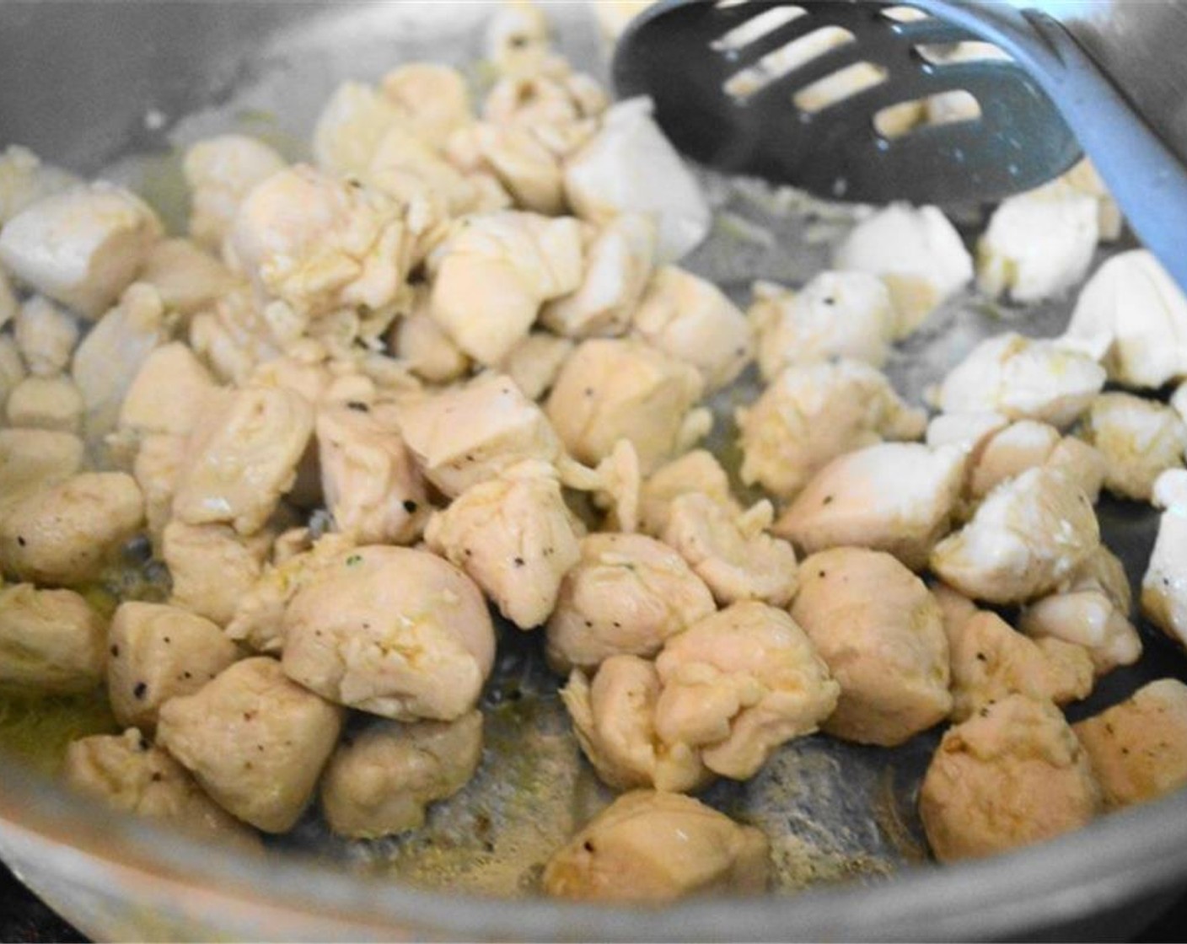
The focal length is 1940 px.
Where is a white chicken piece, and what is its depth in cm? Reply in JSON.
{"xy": [657, 853], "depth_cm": 27.9}
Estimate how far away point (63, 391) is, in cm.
35.9
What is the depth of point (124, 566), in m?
0.34
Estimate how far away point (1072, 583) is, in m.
0.34
